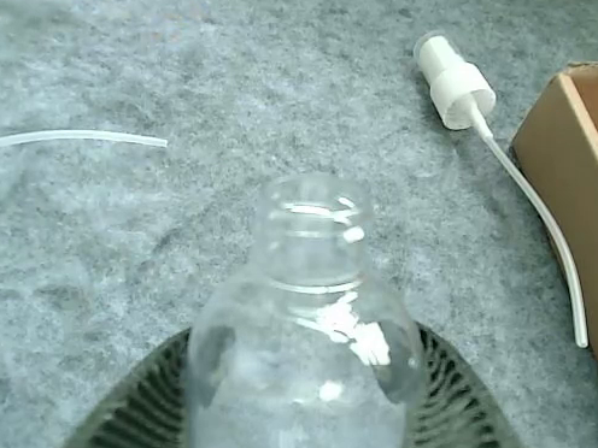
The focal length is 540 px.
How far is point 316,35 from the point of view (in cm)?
25.0

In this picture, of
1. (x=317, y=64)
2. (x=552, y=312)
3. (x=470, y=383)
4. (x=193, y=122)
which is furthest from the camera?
(x=317, y=64)

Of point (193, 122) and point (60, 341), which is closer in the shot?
point (60, 341)

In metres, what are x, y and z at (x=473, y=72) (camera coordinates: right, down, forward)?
(0.071, -0.062, 0.221)

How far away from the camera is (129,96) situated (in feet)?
0.716

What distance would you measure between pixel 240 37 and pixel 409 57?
78 mm

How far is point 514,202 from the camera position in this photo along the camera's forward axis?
216 millimetres

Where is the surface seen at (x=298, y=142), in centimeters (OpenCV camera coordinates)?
(0.0, -3.2, 21.7)

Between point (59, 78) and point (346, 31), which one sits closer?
point (59, 78)

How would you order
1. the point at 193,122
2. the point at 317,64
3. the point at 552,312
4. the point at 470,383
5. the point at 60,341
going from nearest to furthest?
the point at 470,383
the point at 60,341
the point at 552,312
the point at 193,122
the point at 317,64

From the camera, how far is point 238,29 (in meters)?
0.245

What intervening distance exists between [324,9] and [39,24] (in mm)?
125

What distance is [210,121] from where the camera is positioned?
217 millimetres

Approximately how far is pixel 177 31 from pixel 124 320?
0.131m

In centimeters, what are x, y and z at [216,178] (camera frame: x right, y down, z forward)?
(-3.1, -1.7, 20.4)

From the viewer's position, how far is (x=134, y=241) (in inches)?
7.40

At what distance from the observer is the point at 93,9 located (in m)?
0.240

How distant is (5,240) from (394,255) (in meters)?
0.132

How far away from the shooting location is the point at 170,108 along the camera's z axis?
218 mm

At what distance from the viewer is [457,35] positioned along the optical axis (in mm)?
263

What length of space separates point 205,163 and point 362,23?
0.110 metres

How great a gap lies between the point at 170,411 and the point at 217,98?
14.8 centimetres

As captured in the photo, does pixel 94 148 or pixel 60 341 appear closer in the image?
pixel 60 341
